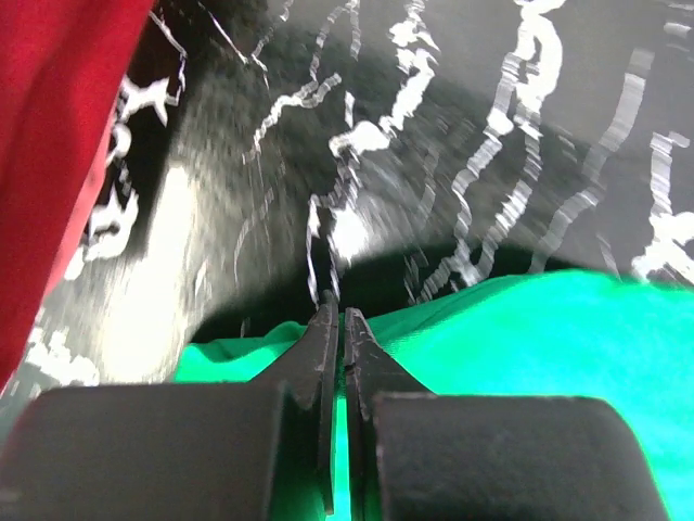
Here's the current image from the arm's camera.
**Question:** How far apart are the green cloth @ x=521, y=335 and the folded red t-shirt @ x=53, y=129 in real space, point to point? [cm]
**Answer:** 19.4 centimeters

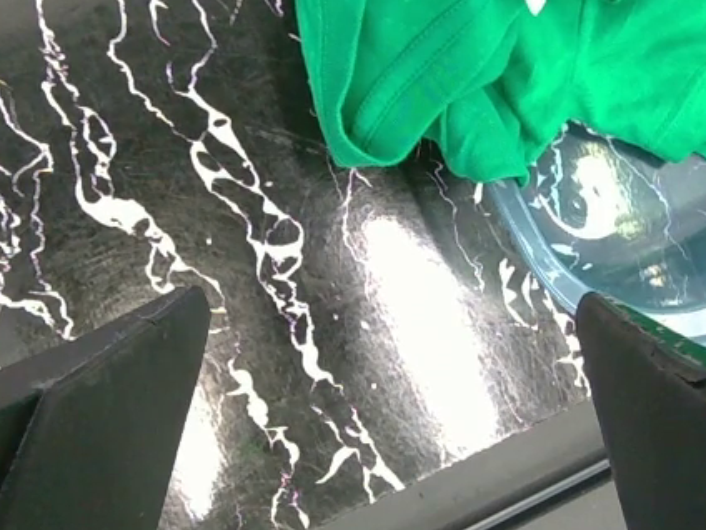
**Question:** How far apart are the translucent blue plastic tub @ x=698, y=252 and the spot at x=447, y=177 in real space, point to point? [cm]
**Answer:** 14.7 centimeters

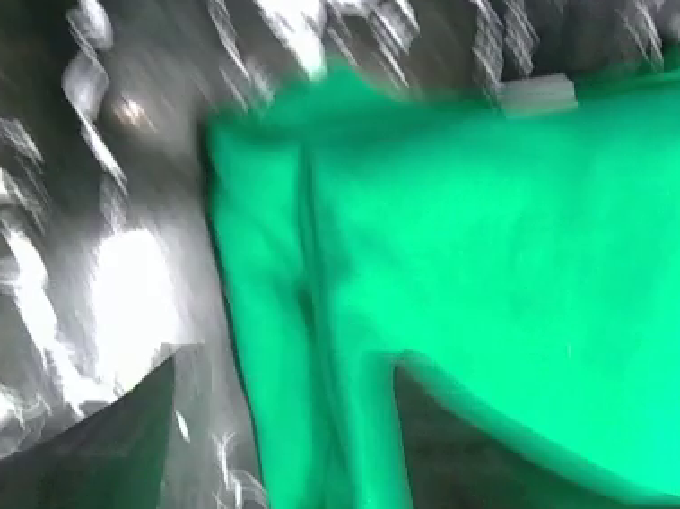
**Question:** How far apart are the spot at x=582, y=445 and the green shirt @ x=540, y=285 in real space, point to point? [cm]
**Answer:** 7.8 centimeters

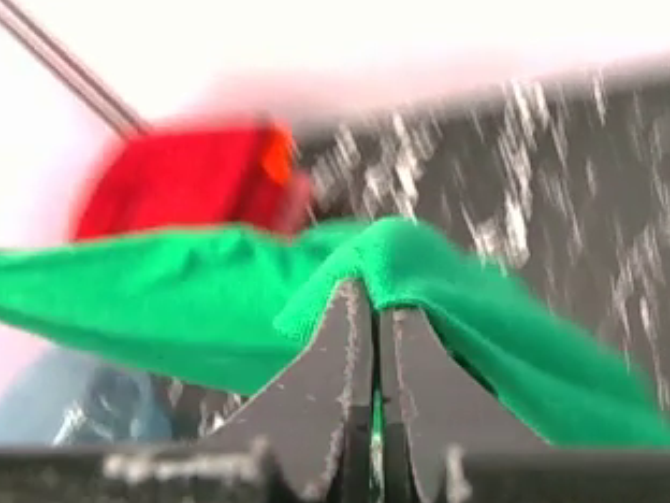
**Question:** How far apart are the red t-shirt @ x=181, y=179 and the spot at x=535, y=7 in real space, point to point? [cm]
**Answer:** 42.8 centimeters

